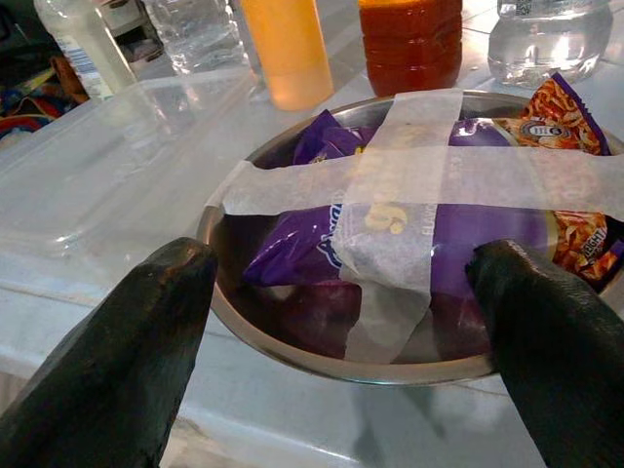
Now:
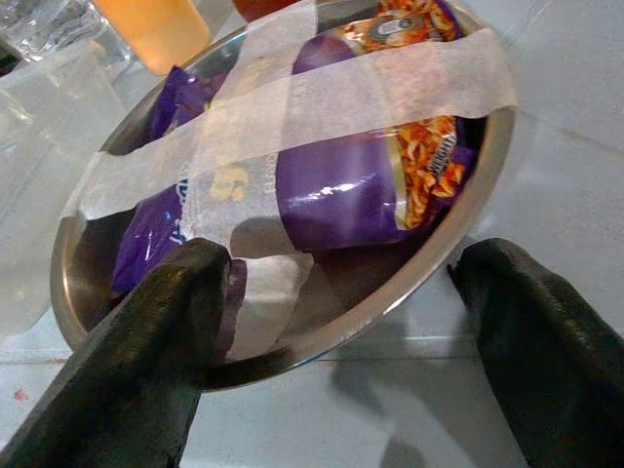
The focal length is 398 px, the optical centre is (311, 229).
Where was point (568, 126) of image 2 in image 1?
out of view
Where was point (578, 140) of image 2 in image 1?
out of view
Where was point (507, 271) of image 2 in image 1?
on the gripper
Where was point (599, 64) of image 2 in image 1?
out of view
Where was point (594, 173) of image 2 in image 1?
out of view
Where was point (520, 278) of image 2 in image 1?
on the gripper
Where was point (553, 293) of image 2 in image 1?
on the gripper
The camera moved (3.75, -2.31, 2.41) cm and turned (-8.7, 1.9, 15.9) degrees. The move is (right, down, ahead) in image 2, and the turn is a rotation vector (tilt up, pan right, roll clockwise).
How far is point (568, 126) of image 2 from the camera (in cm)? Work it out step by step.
In image 1: out of view, so can't triangulate
Estimated depth ≈ 12.1 cm
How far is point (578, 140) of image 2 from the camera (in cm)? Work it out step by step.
In image 1: out of view, so can't triangulate
Estimated depth ≈ 11.7 cm
